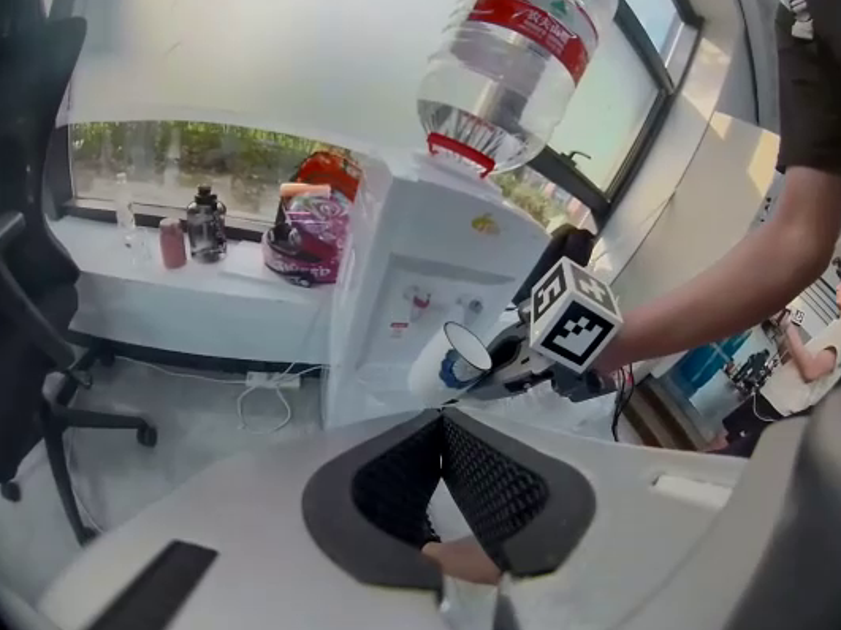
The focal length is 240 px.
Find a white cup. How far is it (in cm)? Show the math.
Location: (455, 360)
Endpoints: (427, 346), (468, 388)
Apparent size = sqrt((468 - 427)**2 + (388 - 346)**2) = 59 px
True size ~ 6.7 cm
Distance from the camera = focal length * true size / apparent size = 240 * 6.7 / 59 = 27.3 cm
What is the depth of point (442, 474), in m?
0.10
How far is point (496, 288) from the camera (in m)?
0.45
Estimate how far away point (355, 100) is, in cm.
64.1
